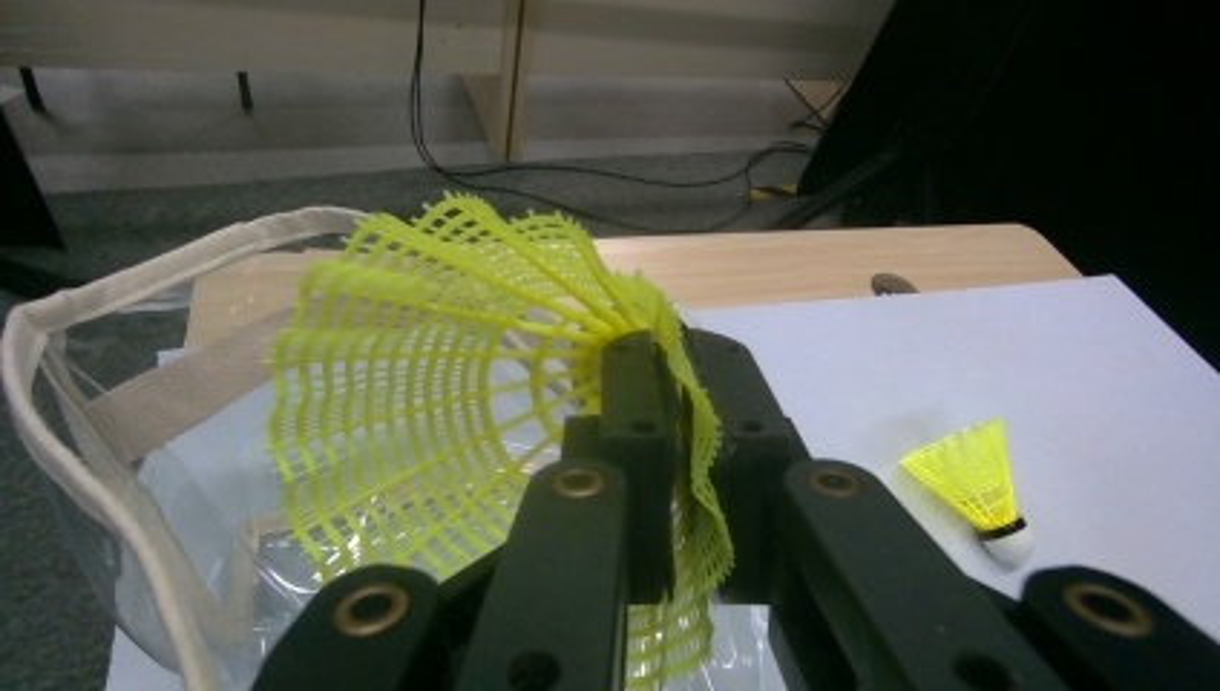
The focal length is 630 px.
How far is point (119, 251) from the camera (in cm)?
122.6
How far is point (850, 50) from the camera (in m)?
1.829
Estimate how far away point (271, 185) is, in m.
1.419
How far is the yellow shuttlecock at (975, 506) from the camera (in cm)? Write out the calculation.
Physical span ≈ 7.8 cm
Edges: (949, 435), (993, 553)
Apparent span = √((993 − 949)² + (553 − 435)²) = 126 px
Depth = focal length × physical span / apparent span = 630 × 7.8 / 126 = 39.0 cm
